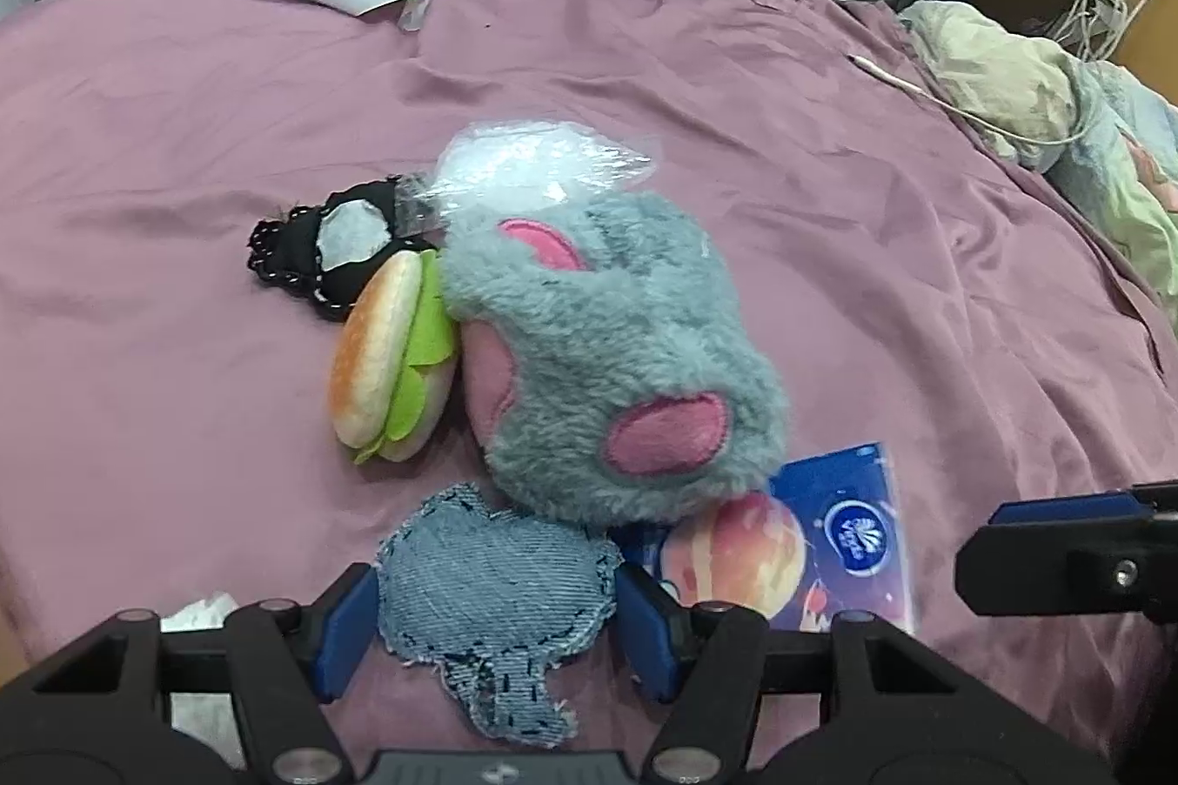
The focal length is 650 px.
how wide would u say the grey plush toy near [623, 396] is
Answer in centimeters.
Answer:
6.6 centimeters
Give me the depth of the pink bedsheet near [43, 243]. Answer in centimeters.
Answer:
21.4 centimeters
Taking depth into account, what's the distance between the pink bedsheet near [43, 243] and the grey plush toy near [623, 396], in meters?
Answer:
0.240 meters
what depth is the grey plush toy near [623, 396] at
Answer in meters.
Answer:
0.130 meters
